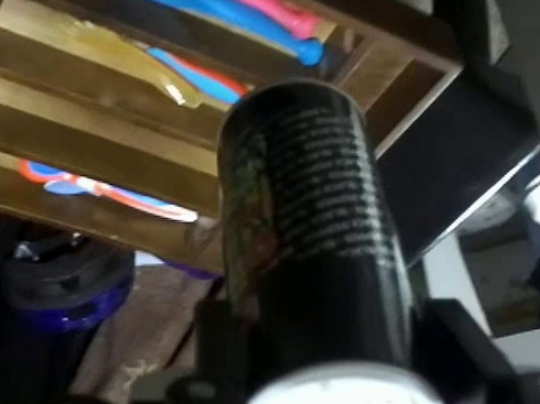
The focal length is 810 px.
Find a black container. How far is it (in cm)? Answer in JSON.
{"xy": [316, 273], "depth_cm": 15.9}
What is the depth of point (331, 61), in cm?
57.5
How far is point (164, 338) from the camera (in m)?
1.370
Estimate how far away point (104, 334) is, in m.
1.429
